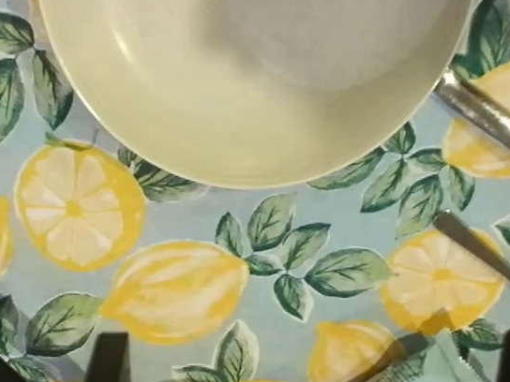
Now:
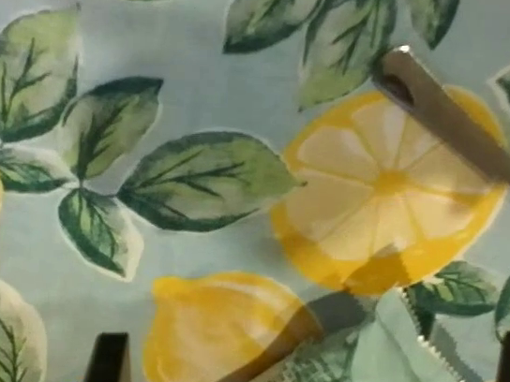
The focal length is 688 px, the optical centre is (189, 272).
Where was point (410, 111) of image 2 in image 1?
[451, 240]
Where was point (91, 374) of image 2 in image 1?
on the gripper
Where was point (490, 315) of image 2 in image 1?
[501, 350]
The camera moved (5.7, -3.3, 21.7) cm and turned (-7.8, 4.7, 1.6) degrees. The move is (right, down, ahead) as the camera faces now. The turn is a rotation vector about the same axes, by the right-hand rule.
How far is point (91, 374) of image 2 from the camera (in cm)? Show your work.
In image 1: it moves with the camera, so can't triangulate
Depth by eye ~ 13.5 cm
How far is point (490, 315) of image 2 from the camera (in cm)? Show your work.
In image 1: (501, 350)
Lens distortion: small
Corrected for the turn = (501, 350) rotated by (7.8, -4.7, -1.6) degrees = (434, 247)
Disparity in y = 247 - 315 = -68 px
Pixels from centre = 247 - 272 = -25 px
Depth = (focal length * move down - pixels from centre * move ahead) / disparity = (688 * (-3.3) - (-25) * 21.7) / (-68) = (-2270.4 - (-542.5)) / (-68) = -1727.9 / (-68) = 25.4 cm
